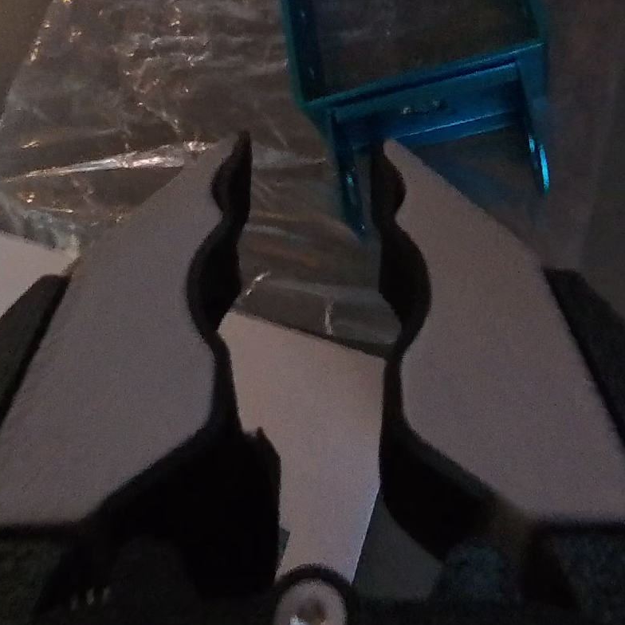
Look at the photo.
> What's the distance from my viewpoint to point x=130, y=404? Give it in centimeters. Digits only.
7.7
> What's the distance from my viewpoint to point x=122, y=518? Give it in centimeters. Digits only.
6.8
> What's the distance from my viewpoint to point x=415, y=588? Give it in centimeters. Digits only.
14.5
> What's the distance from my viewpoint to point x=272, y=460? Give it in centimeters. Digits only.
15.7
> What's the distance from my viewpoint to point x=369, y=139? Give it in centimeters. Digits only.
15.0
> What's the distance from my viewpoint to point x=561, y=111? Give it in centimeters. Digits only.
14.4
